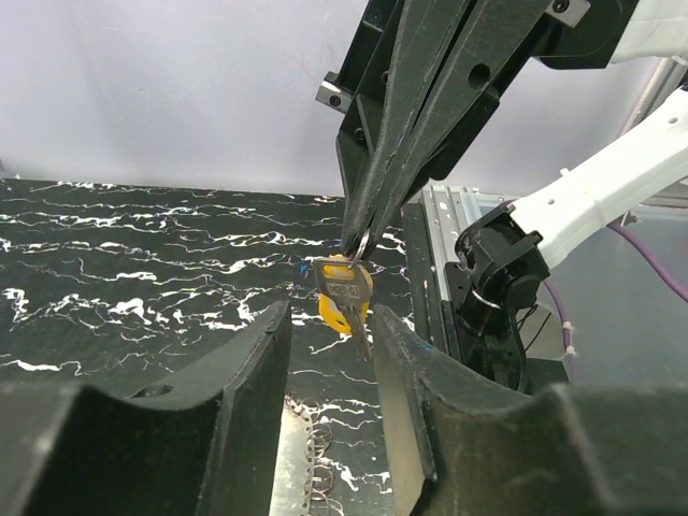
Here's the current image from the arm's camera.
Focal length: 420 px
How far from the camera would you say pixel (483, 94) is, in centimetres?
The camera is 17.3 centimetres from pixel (483, 94).
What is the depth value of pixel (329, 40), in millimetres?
The camera is 561 millimetres from pixel (329, 40).
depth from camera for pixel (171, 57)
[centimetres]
It's roughly 58.1 centimetres from the lens.
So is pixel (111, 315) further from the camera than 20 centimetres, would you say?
Yes.
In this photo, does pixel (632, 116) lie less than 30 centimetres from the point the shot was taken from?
No.
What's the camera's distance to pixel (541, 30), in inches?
The depth is 6.4 inches.
